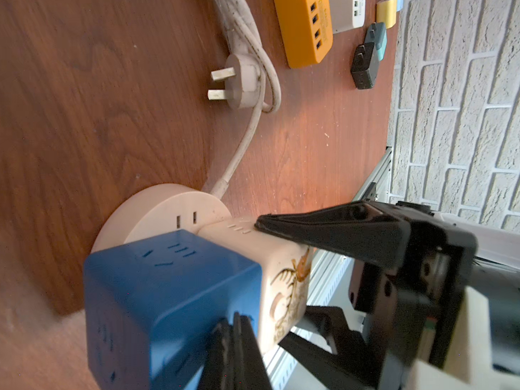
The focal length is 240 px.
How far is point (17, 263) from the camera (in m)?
0.113
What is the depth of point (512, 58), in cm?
54.7
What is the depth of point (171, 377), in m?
0.078
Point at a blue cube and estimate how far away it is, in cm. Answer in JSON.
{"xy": [164, 284], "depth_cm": 8.9}
